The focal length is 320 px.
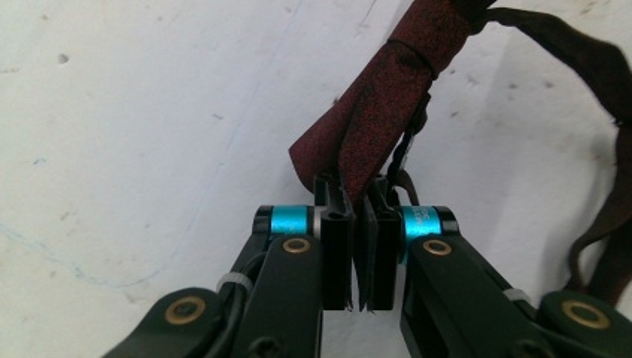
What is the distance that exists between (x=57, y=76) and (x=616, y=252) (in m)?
0.271

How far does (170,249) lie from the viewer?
0.143 meters

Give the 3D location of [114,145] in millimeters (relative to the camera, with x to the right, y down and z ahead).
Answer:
(-101, -17, 160)

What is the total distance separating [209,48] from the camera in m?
0.165

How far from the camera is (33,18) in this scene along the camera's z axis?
0.615 feet

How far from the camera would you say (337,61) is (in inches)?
6.01

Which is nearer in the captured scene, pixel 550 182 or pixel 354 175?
pixel 354 175

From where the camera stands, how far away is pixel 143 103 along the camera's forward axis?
163mm

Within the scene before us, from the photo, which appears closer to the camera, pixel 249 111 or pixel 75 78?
pixel 249 111

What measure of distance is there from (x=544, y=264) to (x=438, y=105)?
75mm

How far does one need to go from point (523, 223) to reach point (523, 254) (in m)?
0.012

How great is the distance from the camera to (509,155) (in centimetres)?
13.1

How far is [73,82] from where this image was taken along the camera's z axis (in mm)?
173

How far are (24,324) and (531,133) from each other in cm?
23.6

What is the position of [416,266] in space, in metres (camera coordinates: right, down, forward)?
(0.020, 0.017, 0.065)

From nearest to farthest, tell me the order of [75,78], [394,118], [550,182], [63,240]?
[394,118] < [550,182] < [63,240] < [75,78]

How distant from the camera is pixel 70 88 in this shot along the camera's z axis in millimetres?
172
